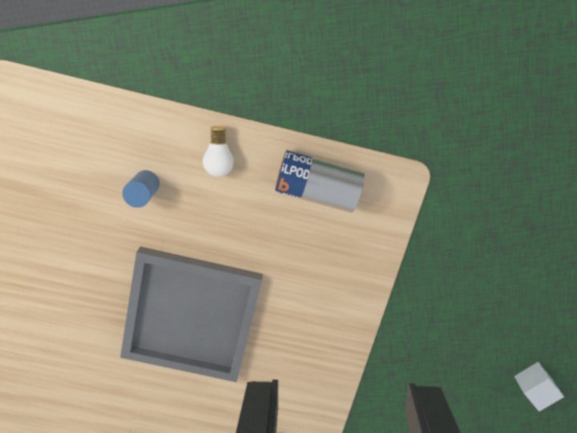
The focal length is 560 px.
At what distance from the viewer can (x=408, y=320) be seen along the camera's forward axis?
1.577 feet

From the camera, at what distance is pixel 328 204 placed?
414 millimetres

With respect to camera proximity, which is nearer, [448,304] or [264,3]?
[264,3]

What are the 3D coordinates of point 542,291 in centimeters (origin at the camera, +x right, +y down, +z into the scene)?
(21.3, 6.3, 46.8)

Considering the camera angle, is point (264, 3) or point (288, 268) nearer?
point (264, 3)

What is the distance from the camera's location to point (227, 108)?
420 millimetres

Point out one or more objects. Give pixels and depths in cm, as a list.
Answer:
- cylinder (140,188): 41.0 cm
- cube (538,386): 47.3 cm
- battery (320,181): 40.3 cm
- tray (189,313): 47.8 cm
- bulb (218,153): 41.0 cm

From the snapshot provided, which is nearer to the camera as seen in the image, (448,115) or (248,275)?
(448,115)

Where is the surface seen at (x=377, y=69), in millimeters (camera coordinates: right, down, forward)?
(65, -107, 407)

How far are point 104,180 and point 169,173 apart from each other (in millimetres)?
52

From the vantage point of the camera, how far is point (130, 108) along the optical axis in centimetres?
42.0

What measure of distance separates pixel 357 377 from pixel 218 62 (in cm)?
29.6

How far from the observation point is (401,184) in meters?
0.436

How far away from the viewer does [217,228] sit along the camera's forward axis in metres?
0.453

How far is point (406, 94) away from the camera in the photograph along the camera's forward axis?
0.413 m

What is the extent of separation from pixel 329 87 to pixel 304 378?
258 millimetres

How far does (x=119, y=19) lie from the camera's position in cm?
39.9

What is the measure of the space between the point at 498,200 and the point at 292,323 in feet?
0.651
